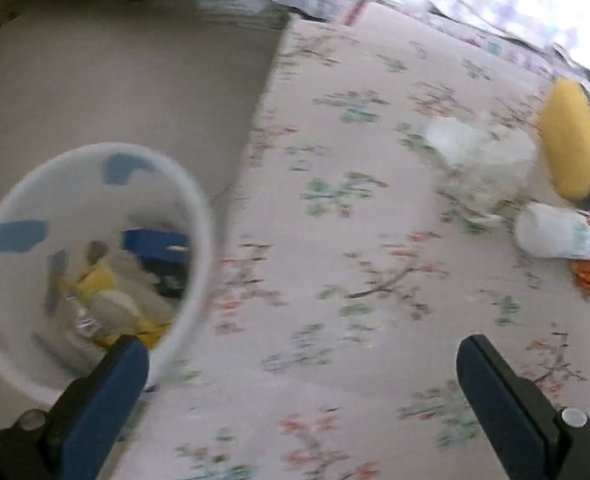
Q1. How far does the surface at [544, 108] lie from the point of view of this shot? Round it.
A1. About 0.26 m

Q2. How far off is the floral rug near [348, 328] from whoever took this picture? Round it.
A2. About 0.19 m

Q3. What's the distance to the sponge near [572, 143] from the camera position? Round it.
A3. About 0.22 m

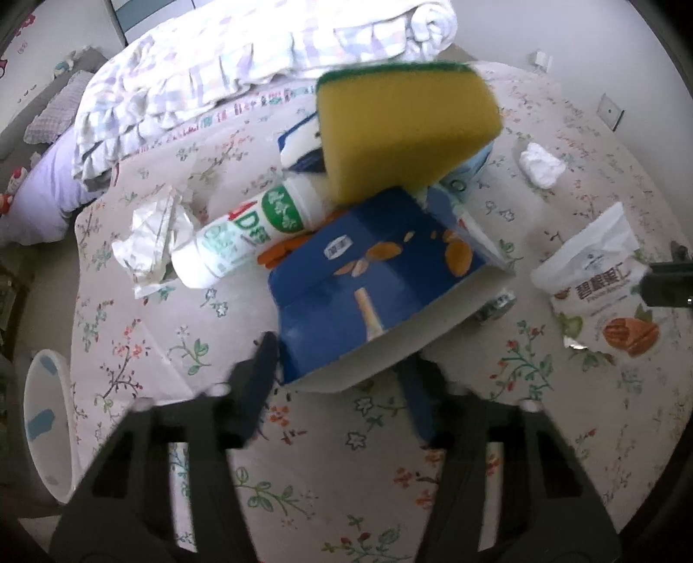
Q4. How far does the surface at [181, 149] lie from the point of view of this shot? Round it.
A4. About 0.25 m

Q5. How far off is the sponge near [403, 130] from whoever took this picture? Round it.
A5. About 0.07 m

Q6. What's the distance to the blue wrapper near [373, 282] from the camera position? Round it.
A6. About 0.11 m

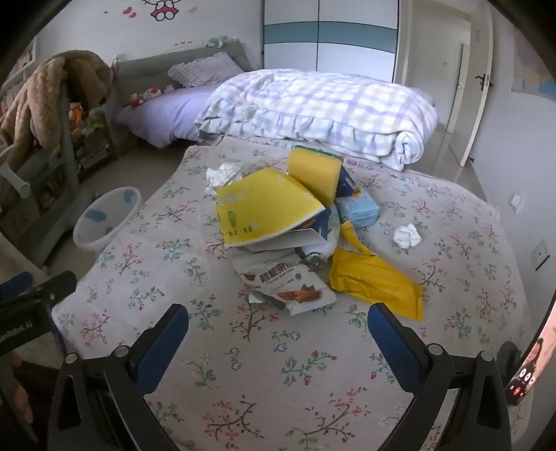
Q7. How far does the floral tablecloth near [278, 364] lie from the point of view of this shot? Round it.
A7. About 0.18 m

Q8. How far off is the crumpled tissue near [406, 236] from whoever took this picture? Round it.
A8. About 0.27 m

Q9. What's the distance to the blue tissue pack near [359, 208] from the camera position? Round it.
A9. About 0.28 m

